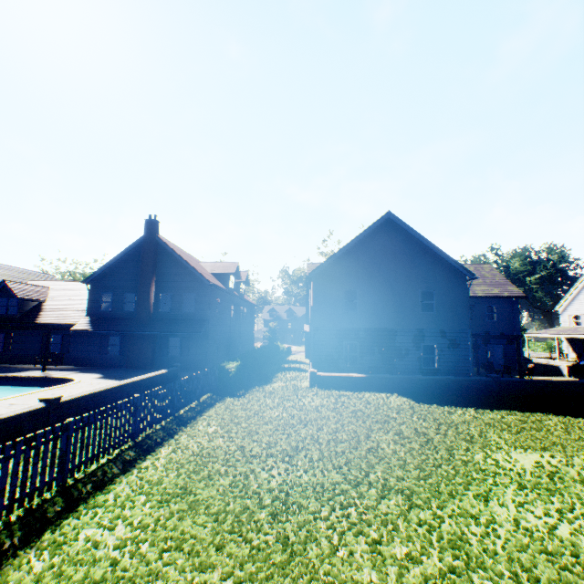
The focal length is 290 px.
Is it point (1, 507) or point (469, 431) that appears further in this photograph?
point (469, 431)

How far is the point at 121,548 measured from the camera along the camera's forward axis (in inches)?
170

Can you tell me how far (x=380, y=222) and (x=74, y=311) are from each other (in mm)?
26223

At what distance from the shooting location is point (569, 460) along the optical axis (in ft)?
25.2

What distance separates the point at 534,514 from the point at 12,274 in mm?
53960

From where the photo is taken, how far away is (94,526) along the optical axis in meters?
4.79

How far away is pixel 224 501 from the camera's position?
546 cm

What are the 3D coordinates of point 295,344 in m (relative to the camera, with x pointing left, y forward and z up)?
(-0.87, 79.75, -14.33)

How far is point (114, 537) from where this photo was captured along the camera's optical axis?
4.59m

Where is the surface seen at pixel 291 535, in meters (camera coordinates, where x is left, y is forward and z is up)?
(0.01, 4.66, -3.88)

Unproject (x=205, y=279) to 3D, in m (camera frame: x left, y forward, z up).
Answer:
(6.96, 23.56, 0.99)

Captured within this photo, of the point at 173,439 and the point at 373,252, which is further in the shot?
the point at 373,252

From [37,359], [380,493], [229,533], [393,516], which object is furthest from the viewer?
[37,359]

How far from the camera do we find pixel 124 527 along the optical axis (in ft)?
15.8

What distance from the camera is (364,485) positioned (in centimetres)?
616

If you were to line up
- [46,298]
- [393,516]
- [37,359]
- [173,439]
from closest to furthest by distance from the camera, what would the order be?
1. [393,516]
2. [173,439]
3. [37,359]
4. [46,298]

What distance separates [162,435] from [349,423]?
20.0ft

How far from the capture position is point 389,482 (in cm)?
633

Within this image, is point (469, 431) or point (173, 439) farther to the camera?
point (469, 431)

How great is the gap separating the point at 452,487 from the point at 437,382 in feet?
36.5

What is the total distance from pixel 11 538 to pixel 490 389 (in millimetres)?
19094

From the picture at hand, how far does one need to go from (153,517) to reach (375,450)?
5.53m

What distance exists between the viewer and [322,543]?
4.55m
